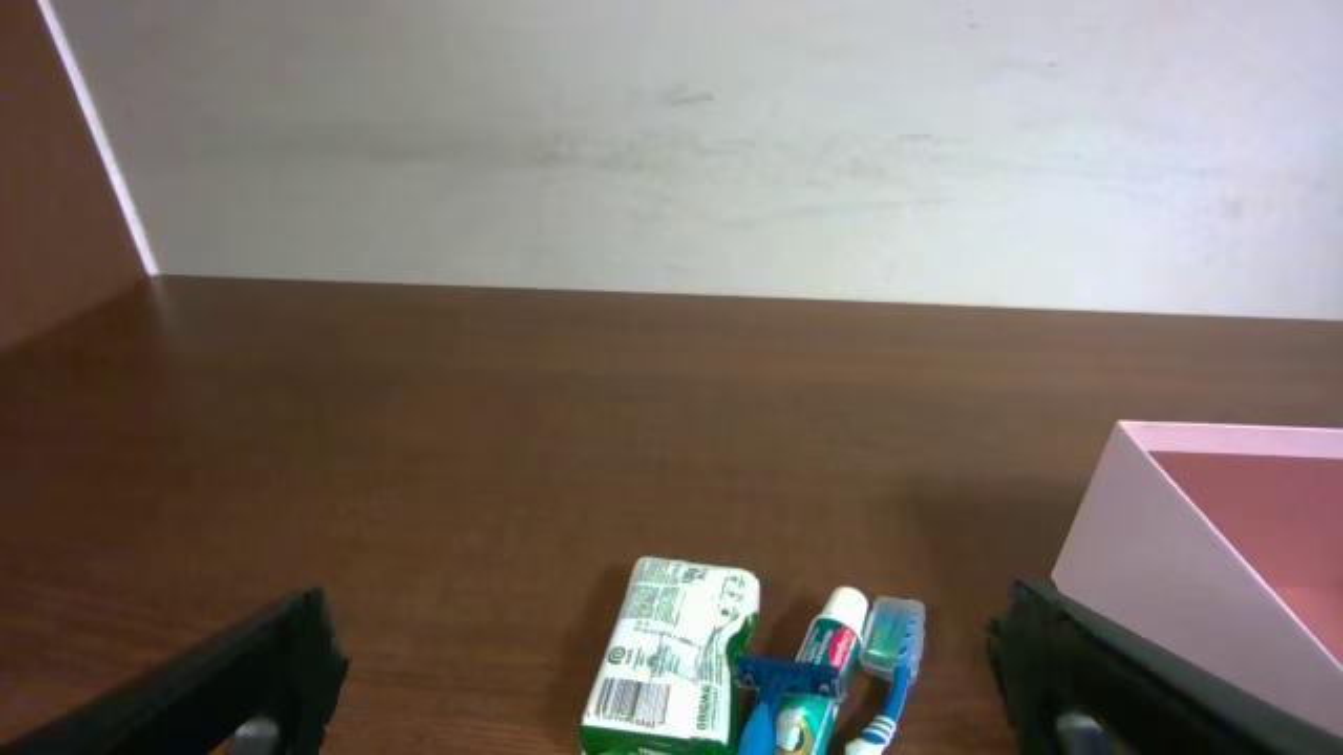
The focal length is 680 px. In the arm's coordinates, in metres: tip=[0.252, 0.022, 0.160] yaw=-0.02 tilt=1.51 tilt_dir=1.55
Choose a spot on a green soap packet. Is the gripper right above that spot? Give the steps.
Green soap packet: at (672, 651)
Going straight down, the gripper lands: below the image
Offset right in the image ≈ 0.003 m
Offset up in the image ≈ 0.105 m
Image right, in the arm's axes = (cos(yaw), sin(yaw)) = (cos(-0.02), sin(-0.02)) = (1.000, -0.020)
Image up, in the arm's axes = (-sin(yaw), cos(yaw)) = (0.020, 1.000)
Move = offset right × image right + offset up × image up = 0.003 × (1.000, -0.020) + 0.105 × (0.020, 1.000) = (0.005, 0.105) m
Target = tip + move = (0.252, 0.022) + (0.005, 0.105) = (0.257, 0.127) m
Length of the move = √(0.005² + 0.105²) = 0.105 m
Lined up (within 0.02 m)? 0.105 ≥ 0.02, so no
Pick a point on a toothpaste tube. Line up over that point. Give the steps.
Toothpaste tube: at (827, 642)
Going straight down, the gripper lands: below the image
Offset right in the image ≈ 0.066 m
Offset up in the image ≈ 0.118 m
Image right, in the arm's axes = (cos(yaw), sin(yaw)) = (cos(-0.02), sin(-0.02)) = (1.000, -0.020)
Image up, in the arm's axes = (-sin(yaw), cos(yaw)) = (0.020, 1.000)
Move = offset right × image right + offset up × image up = 0.066 × (1.000, -0.020) + 0.118 × (0.020, 1.000) = (0.068, 0.117) m
Target = tip + move = (0.252, 0.022) + (0.068, 0.117) = (0.320, 0.139) m
Length of the move = √(0.068² + 0.117²) = 0.135 m
Already lined up (within 0.02 m)? 0.135 ≥ 0.02, so no
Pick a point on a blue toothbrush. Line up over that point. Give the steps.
Blue toothbrush: at (886, 651)
Going straight down, the gripper lands: below the image
Offset right in the image ≈ 0.092 m
Offset up in the image ≈ 0.121 m
Image right, in the arm's axes = (cos(yaw), sin(yaw)) = (cos(-0.02), sin(-0.02)) = (1.000, -0.020)
Image up, in the arm's axes = (-sin(yaw), cos(yaw)) = (0.020, 1.000)
Move = offset right × image right + offset up × image up = 0.092 × (1.000, -0.020) + 0.121 × (0.020, 1.000) = (0.094, 0.119) m
Target = tip + move = (0.252, 0.022) + (0.094, 0.119) = (0.346, 0.141) m
Length of the move = √(0.094² + 0.119²) = 0.152 m
Already lined up (within 0.02 m)? 0.152 ≥ 0.02, so no
